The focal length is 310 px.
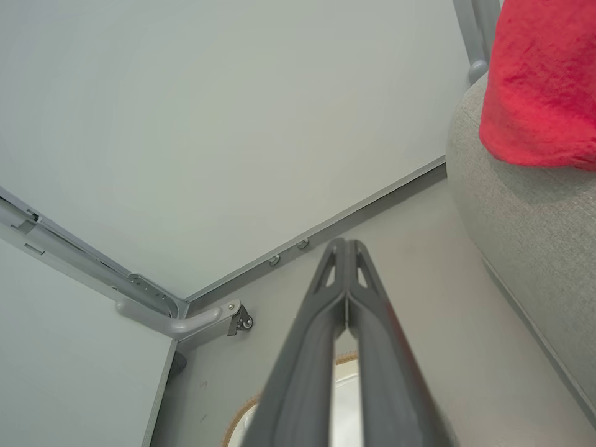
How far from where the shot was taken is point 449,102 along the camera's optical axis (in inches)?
23.26

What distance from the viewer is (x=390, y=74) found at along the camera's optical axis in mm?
559

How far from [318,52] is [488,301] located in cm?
52.4

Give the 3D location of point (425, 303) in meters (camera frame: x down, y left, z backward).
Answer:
(0.151, -0.239, -0.552)

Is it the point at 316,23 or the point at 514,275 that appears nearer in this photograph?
the point at 514,275

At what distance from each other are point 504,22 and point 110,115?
0.642m

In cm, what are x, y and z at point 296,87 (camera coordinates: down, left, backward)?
(-25.4, 0.3, -57.7)

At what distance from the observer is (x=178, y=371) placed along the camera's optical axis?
0.869 meters

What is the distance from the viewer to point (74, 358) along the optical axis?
0.625 m

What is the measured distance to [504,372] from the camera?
1.320 feet

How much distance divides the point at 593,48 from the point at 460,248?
0.478 m

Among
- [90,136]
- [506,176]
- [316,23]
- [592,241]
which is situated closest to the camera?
[592,241]

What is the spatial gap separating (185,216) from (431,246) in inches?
22.29

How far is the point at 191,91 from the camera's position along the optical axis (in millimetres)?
579

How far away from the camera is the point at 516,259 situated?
0.860ft

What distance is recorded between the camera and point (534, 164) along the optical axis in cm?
18.9

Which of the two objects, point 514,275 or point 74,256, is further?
point 74,256

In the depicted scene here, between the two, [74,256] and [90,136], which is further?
[74,256]

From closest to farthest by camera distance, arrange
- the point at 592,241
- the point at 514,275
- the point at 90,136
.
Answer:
the point at 592,241 < the point at 514,275 < the point at 90,136

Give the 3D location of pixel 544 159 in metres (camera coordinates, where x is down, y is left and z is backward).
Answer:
(-0.042, -0.161, -0.181)

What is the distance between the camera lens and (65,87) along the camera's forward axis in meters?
0.568

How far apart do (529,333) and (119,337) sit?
80.3 cm

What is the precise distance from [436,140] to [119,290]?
0.848 metres
